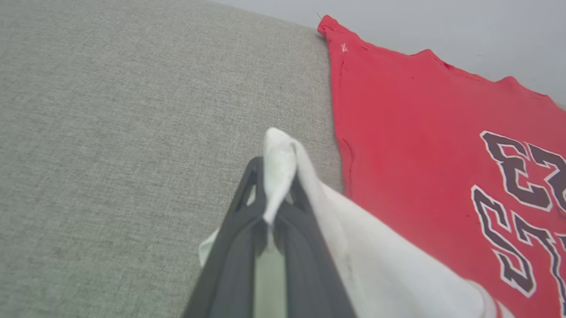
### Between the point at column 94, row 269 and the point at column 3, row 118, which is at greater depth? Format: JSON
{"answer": "point at column 3, row 118"}

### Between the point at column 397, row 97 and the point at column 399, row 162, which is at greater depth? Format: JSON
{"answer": "point at column 397, row 97"}

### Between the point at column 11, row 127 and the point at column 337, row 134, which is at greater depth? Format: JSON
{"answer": "point at column 337, row 134"}

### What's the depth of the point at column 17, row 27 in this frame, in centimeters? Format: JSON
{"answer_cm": 22.1}

